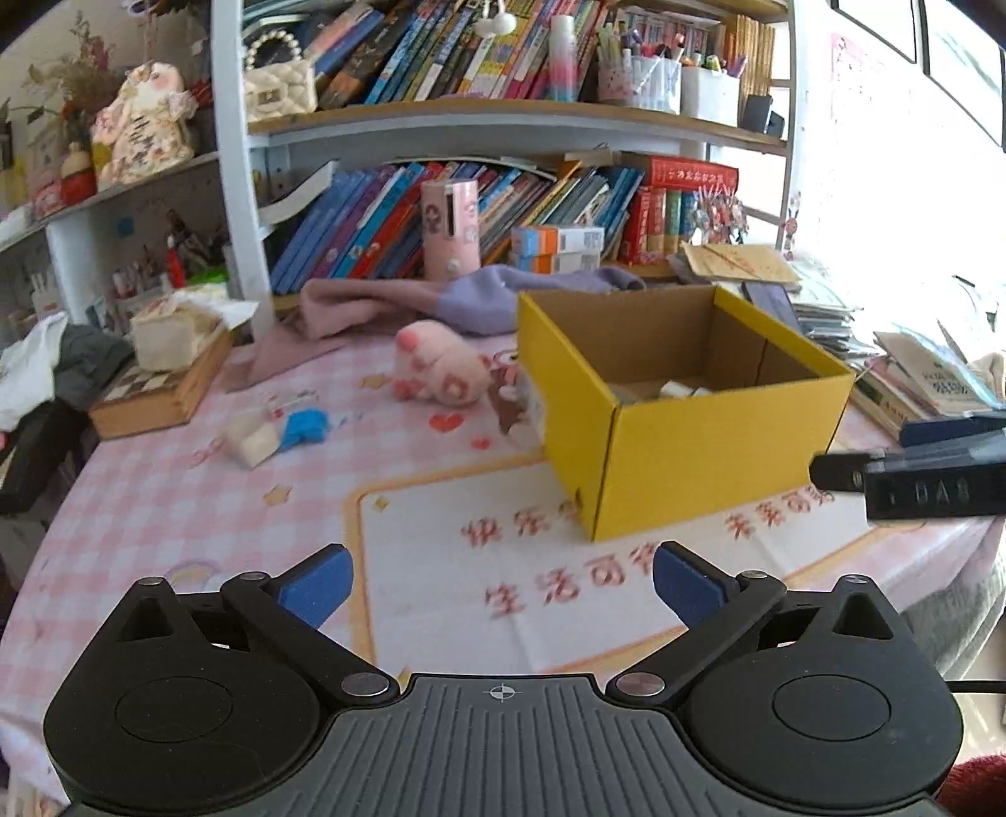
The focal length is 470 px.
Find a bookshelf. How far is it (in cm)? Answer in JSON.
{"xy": [503, 119], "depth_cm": 63.5}
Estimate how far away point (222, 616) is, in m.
0.078
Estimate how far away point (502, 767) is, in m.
0.046
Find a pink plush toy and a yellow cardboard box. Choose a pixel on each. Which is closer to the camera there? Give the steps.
Pink plush toy: at (439, 368), depth ≈ 45.4 cm
Yellow cardboard box: at (691, 453), depth ≈ 30.2 cm
Comparison: 30.2 < 45.4
Closer to the camera: yellow cardboard box
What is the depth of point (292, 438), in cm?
42.2
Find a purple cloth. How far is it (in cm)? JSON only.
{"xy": [402, 301], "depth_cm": 59.0}
